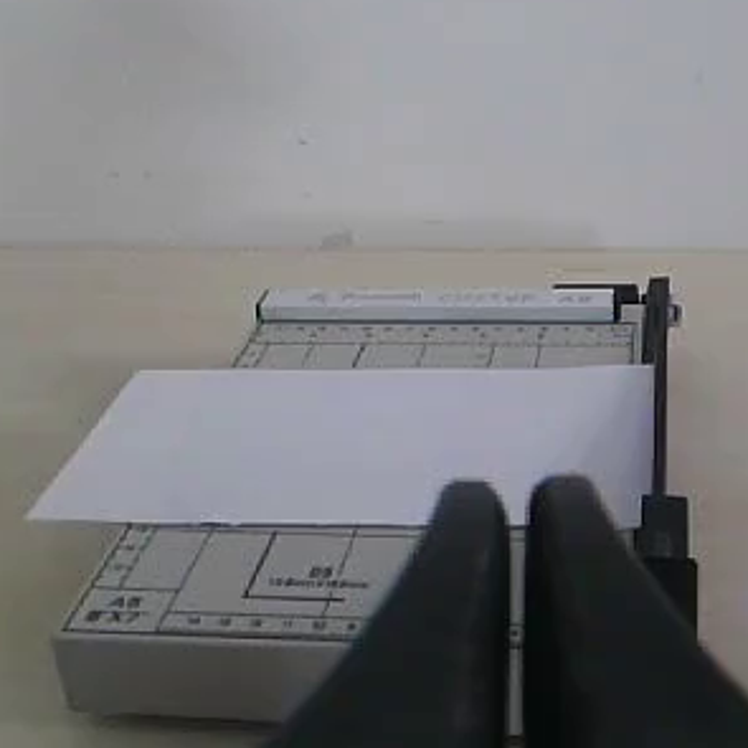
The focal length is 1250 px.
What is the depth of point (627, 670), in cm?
8.3
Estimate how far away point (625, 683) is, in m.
0.08
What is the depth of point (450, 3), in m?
0.65
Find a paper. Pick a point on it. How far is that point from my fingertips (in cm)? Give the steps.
Where the fingertips would meet: at (516, 564), depth ≈ 12.0 cm
Paper: at (188, 444), depth ≈ 48.0 cm
Ahead = object depth - fingertip depth = 48.0 - 12.0 = 36.0 cm
Right of the fingertips ≈ -12.7 cm
Down from the fingertips ≈ 5.0 cm
Total distance = √(ahead² + right² + down²) = √(36.0² + (-12.7)² + 5.0²) = 38.5 cm
